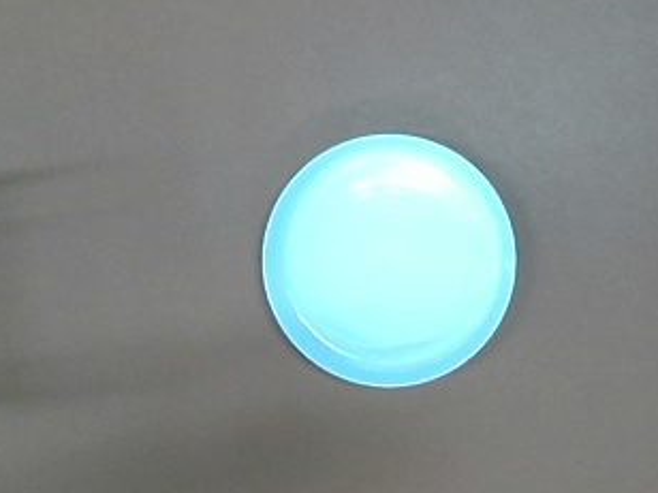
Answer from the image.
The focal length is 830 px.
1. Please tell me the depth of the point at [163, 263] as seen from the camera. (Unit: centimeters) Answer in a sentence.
Measured from the camera, the point at [163, 263] is 63.7 centimeters away.
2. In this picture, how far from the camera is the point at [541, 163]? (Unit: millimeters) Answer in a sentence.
The camera is separated from the point at [541, 163] by 613 millimeters.
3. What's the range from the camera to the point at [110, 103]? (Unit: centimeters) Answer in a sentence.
Relative to the camera, the point at [110, 103] sits at a depth of 63.4 centimeters.
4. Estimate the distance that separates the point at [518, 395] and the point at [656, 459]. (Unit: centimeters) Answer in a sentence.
A string stretched from the point at [518, 395] to the point at [656, 459] would measure 11.6 centimeters.
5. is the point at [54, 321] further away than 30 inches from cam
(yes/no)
No.
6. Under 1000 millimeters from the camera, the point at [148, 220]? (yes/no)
Yes.
